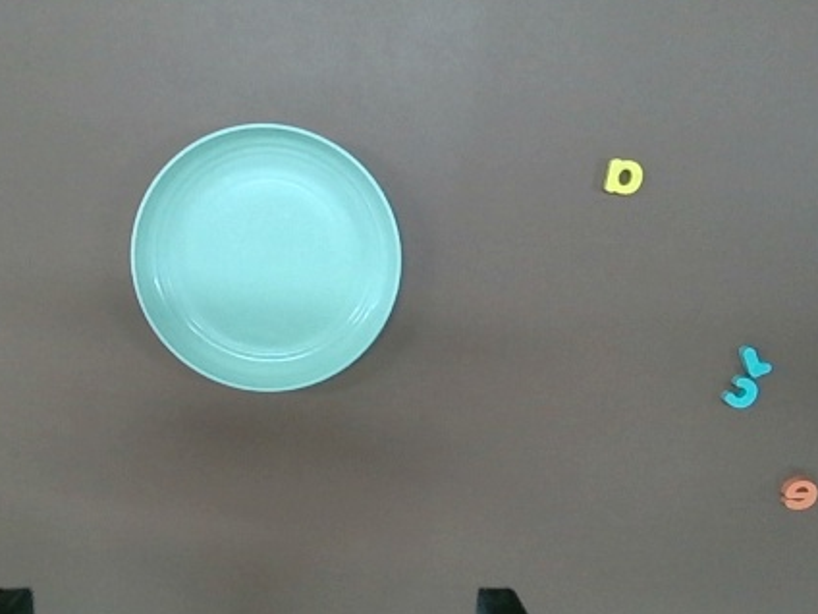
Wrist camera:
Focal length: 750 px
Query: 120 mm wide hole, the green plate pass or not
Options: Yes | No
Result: No
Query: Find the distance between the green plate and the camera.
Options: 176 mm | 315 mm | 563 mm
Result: 563 mm
